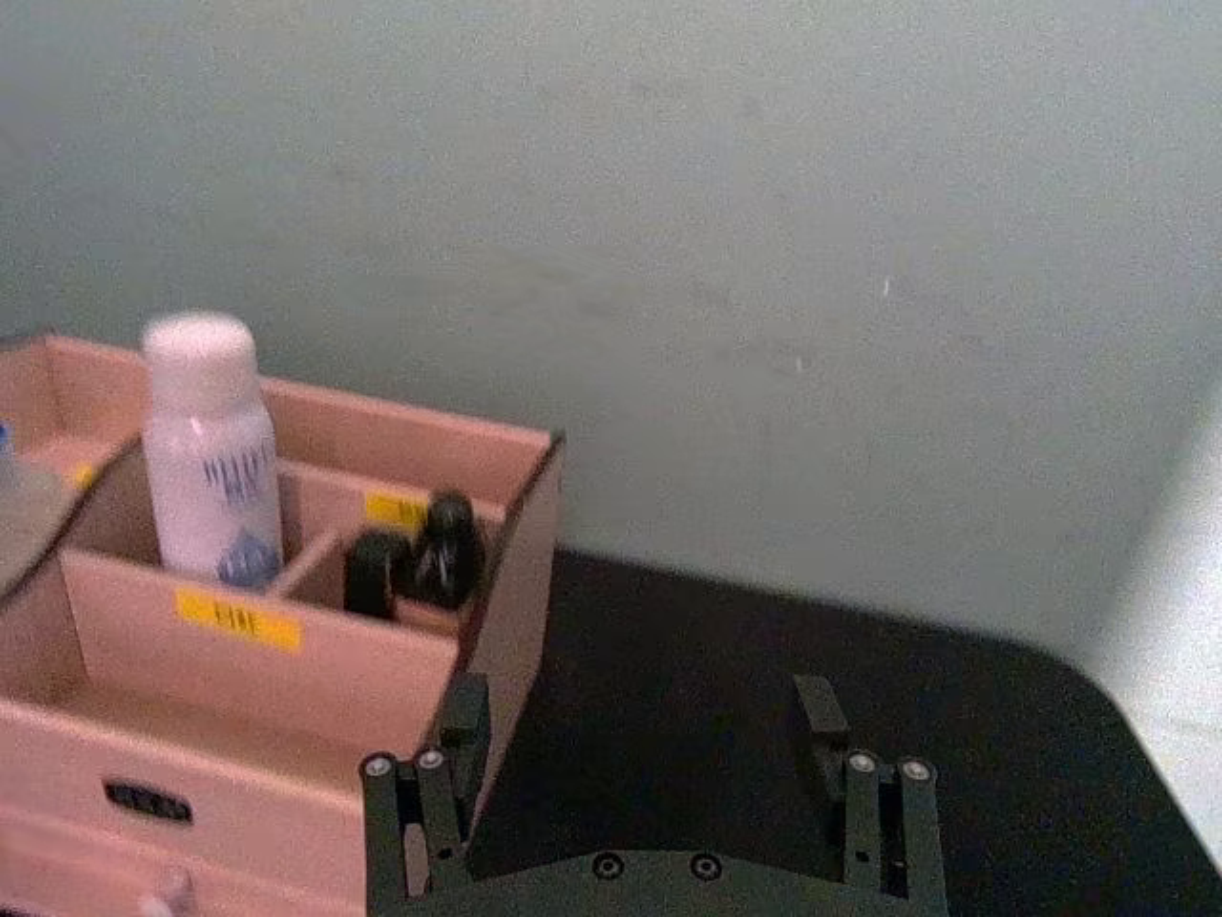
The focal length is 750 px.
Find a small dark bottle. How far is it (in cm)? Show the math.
Position in the image: (447, 553)
Edges: (438, 604), (465, 496)
Span in pixels = sqrt((465 - 438)**2 + (604 - 496)**2) = 111 px
Real span ~ 4.1 cm
Distance from the camera = focal length * real span / span in pixels = 750 * 4.1 / 111 = 27.7 cm
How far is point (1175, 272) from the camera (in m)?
0.384
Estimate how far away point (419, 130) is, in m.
0.419
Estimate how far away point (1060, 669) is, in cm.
45.7
